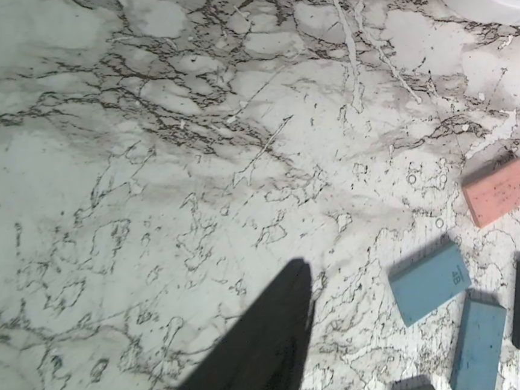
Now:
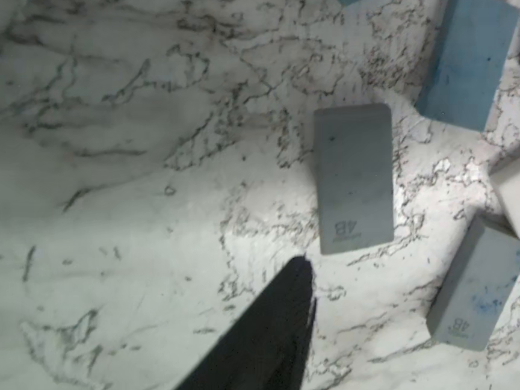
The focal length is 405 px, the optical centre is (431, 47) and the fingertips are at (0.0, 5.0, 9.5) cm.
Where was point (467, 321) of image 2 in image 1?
out of view
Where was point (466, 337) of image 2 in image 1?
out of view
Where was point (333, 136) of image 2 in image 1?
out of view
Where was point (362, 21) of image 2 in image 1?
[415, 330]
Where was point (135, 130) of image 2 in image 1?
out of view
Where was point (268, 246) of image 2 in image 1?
out of view
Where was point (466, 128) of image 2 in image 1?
out of view
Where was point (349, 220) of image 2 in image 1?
out of view
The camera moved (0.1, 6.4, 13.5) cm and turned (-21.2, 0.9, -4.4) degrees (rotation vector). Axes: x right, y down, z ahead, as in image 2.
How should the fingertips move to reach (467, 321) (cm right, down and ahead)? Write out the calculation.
Same point in image 1: out of view, so can't triangulate
Estimated depth ≈ 15.1 cm
Right of the camera ≈ 1.3 cm
Down from the camera ≈ 9.6 cm
From the fingertips = (right, down, depth) − fingertips = (1.3, 9.6, 15.1) − (0.0, 5.0, 9.5) = (1.3, 4.6, 5.6) cm
Would closing now pinch that exact spot? no
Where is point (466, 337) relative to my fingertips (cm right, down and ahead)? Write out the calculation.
Same point in image 1: out of view, so can't triangulate
Estimated depth ≈ 15.3 cm
Right of the camera ≈ 1.3 cm
Down from the camera ≈ 10.2 cm
From the fingertips = (right, down, depth) − fingertips = (1.3, 10.2, 15.3) − (0.0, 5.0, 9.5) = (1.3, 5.2, 5.8) cm
Would closing now pinch that exact spot? no
